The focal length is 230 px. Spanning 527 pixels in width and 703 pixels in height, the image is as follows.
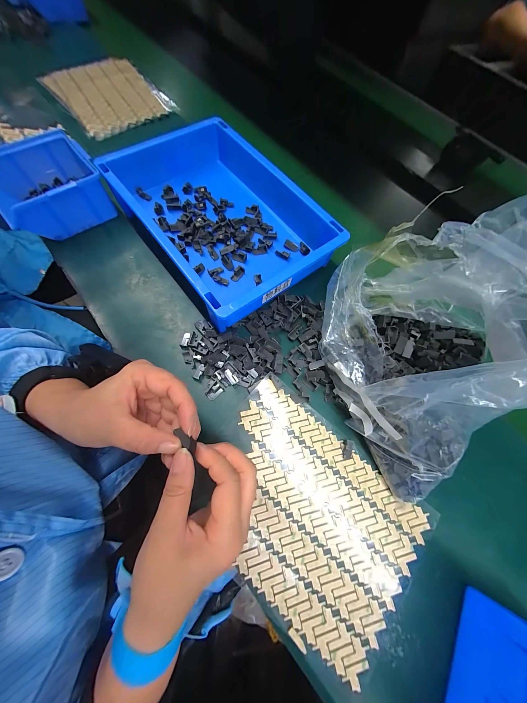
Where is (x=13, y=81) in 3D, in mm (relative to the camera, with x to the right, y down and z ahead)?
(-502, -543, 454)

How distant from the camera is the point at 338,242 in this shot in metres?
0.290

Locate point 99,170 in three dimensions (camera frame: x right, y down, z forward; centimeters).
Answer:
(-22.4, -24.7, 30.8)

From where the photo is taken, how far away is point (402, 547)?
24.0 cm

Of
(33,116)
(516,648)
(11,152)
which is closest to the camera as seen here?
(516,648)

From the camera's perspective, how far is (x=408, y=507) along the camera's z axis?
25.2 centimetres

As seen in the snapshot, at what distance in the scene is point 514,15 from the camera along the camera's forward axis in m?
0.550

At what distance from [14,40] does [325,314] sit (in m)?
0.921

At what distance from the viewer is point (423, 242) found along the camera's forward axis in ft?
0.645

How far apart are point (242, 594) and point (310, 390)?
0.573 m

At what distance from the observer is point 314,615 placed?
0.215 metres

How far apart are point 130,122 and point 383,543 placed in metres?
0.775

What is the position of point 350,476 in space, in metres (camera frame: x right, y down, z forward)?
(0.100, 0.144, 0.260)

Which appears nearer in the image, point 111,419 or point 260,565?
point 111,419

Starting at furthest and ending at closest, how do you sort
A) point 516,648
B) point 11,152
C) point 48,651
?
1. point 11,152
2. point 516,648
3. point 48,651

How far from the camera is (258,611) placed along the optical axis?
0.523m

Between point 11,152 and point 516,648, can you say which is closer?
point 516,648

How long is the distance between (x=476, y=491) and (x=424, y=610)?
137 mm

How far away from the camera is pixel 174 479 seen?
157 mm

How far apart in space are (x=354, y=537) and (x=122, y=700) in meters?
0.211

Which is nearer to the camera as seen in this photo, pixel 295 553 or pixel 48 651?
pixel 48 651

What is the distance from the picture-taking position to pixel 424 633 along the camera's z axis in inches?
8.57

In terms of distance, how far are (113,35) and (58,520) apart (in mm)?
963
